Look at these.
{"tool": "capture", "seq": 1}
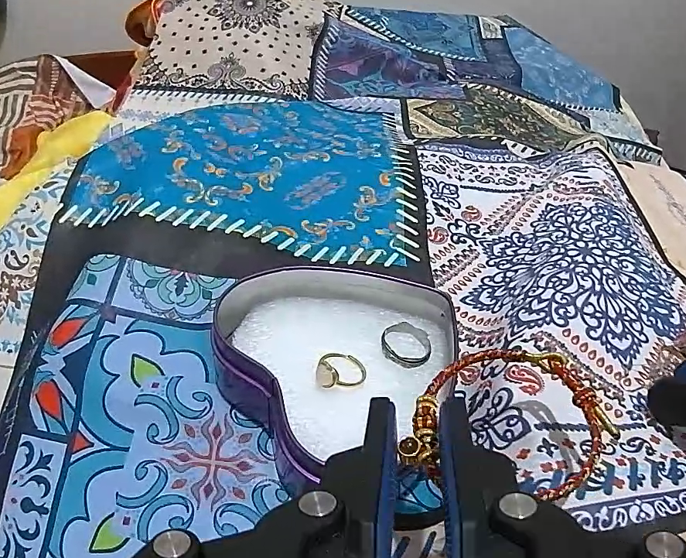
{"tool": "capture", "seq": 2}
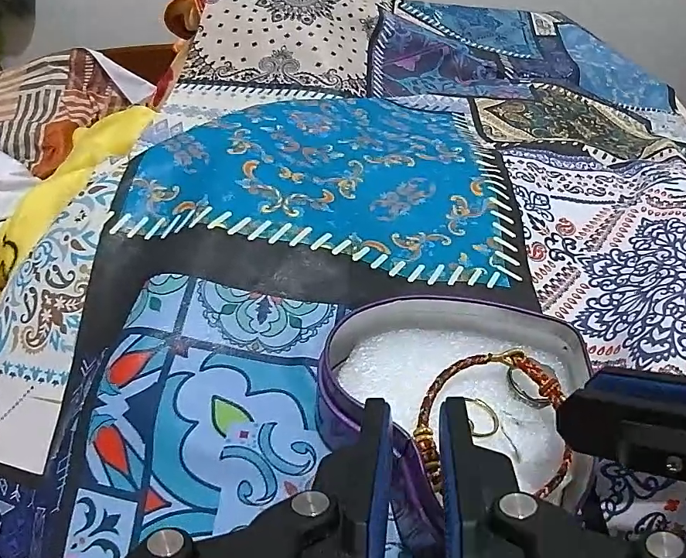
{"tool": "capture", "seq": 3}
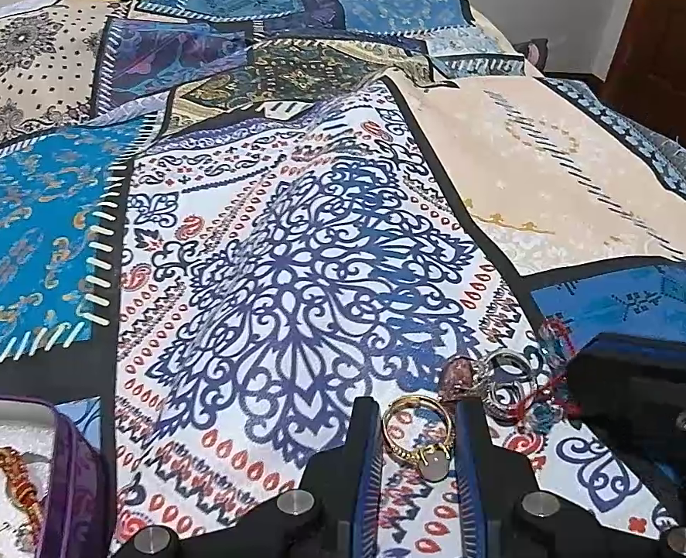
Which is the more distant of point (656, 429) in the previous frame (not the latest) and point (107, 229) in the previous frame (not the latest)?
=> point (107, 229) in the previous frame (not the latest)
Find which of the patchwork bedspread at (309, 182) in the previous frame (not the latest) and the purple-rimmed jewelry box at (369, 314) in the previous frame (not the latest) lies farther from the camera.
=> the patchwork bedspread
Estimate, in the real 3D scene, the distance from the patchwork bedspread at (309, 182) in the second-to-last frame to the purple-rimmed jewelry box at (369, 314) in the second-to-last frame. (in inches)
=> 4.5 inches
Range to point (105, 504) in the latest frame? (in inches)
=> 5.3 inches
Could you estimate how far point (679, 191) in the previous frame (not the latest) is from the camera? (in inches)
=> 10.3 inches
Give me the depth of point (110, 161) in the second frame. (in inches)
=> 14.4 inches
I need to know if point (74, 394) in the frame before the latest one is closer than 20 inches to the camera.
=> yes
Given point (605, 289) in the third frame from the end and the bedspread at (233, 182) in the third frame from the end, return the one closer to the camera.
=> point (605, 289) in the third frame from the end
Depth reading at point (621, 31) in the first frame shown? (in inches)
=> 55.4 inches
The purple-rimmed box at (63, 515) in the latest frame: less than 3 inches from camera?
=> no
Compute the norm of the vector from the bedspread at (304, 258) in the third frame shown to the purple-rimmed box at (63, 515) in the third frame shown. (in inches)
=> 4.6 inches
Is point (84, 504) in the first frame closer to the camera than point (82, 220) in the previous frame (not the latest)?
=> yes
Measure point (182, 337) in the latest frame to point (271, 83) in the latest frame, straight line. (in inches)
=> 10.9 inches
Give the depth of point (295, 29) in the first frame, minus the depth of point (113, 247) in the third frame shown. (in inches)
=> 14.1 inches
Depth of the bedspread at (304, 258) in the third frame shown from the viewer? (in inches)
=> 6.4 inches
